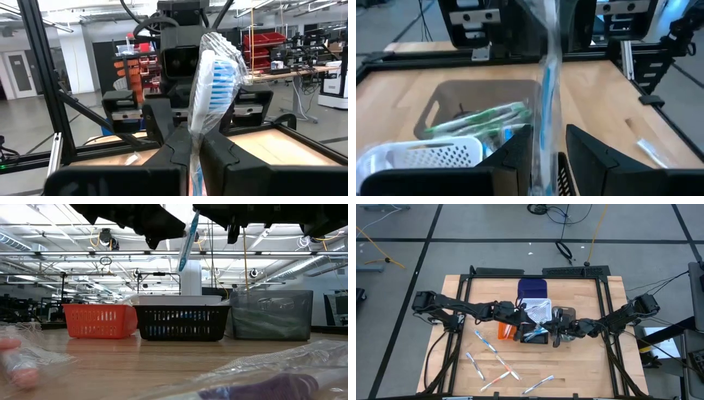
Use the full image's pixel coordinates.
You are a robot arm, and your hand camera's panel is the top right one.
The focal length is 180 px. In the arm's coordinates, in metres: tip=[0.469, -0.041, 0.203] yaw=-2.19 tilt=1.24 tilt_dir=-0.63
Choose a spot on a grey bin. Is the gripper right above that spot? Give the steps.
Grey bin: pixel (437, 106)
Spot straight below the gripper: (547, 134)
Offset right in the image ≈ -0.178 m
Offset up in the image ≈ 0.169 m
Image right, in the arm's axes = (cos(yaw), sin(yaw)) = (cos(-2.19), sin(-2.19)) = (-0.580, -0.814)
Image up, in the arm's axes = (-sin(yaw), cos(yaw)) = (0.814, -0.580)
Move = offset right · image right + offset up · image up = -0.178 · (-0.580, -0.814) + 0.169 · (0.814, -0.580) = (0.241, 0.047) m
New position = tip + move = (0.469, -0.041) + (0.241, 0.047) = (0.710, 0.006) m
Length of the move = √(0.241² + 0.047²) = 0.246 m
Lined up (within 0.02 m)? 0.246 ≥ 0.02, so no
